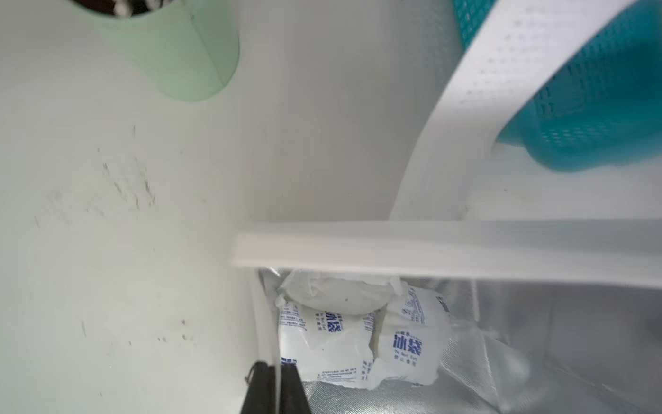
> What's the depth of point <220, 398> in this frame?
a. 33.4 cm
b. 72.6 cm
a
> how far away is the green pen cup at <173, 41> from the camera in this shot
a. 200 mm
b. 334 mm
a
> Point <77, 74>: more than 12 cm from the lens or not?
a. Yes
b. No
a
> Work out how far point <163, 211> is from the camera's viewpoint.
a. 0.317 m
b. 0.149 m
a
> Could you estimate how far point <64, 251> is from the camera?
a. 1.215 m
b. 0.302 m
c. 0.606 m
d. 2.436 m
b
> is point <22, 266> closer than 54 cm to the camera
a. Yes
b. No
a
